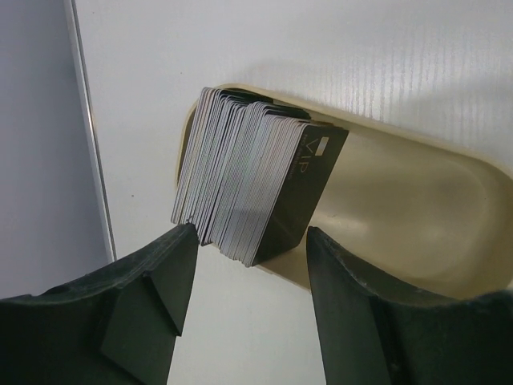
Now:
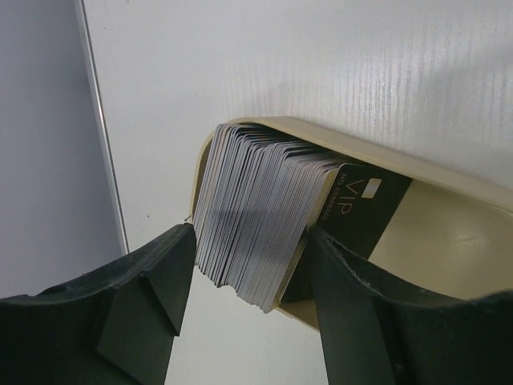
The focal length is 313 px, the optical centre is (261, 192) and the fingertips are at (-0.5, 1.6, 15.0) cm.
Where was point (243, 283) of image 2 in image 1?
[225, 240]
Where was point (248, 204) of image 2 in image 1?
[230, 161]
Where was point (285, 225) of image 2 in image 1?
[265, 178]
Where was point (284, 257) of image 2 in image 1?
[264, 210]
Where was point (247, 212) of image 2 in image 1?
[230, 169]
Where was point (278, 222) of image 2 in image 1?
[259, 175]
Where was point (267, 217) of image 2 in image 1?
[248, 172]
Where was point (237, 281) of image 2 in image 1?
[220, 238]
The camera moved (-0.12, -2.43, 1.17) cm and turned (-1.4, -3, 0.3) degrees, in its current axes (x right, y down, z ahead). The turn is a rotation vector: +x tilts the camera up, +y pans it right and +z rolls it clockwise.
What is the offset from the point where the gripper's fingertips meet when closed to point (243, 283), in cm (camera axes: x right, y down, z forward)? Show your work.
In image 1: (225, 240)
Lens distortion: small
Without the rotation = (225, 240) rotated by (1.4, 3, -0.3) degrees = (242, 232)
Parallax in y = 232 − 283 = -51 px
Pixels from centre = 232 − 192 = 40 px
Depth = (focal length × move down − pixels from centre × move ahead) ÷ parallax = (313 × (-2.43) − 40 × 1.17) ÷ (-51) = (-760.59 − 46.8) ÷ (-51) = -807.39 ÷ (-51) = 15.8 cm
Right of the camera = (x − centre x) × depth ÷ focal length = (243 − 261) × 15.8 ÷ 313 = -0.9 cm
Down from the camera = (y − centre y) × depth ÷ focal length = (283 − 192) × 15.8 ÷ 313 = 4.6 cm
From the fingertips = (right, down, depth) − fingertips = (-0.9, 4.6, 15.8) − (-0.5, 1.6, 15.0) = (-0.4, 3.0, 0.8) cm
Is that point where the fingertips would close? no
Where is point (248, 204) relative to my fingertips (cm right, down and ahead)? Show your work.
In image 1: (230, 161)
Lens distortion: small
Without the rotation = (230, 161) rotated by (1.4, 3, -0.3) degrees = (246, 154)
Parallax in y = 154 − 204 = -50 px
Pixels from centre = 154 − 192 = -38 px
Depth = (focal length × move down − pixels from centre × move ahead) ÷ parallax = (313 × (-2.43) − (-38) × 1.17) ÷ (-50) = (-760.59 − (-44.46)) ÷ (-50) = -716.13 ÷ (-50) = 14.3 cm
Right of the camera = (x − centre x) × depth ÷ focal length = (248 − 261) × 14.3 ÷ 313 = -0.6 cm
Down from the camera = (y − centre y) × depth ÷ focal length = (204 − 192) × 14.3 ÷ 313 = 0.5 cm
From the fingertips = (right, down, depth) − fingertips = (-0.6, 0.5, 14.3) − (-0.5, 1.6, 15.0) = (-0.1, -1.1, -0.7) cm
Is that point where the fingertips would close? maybe
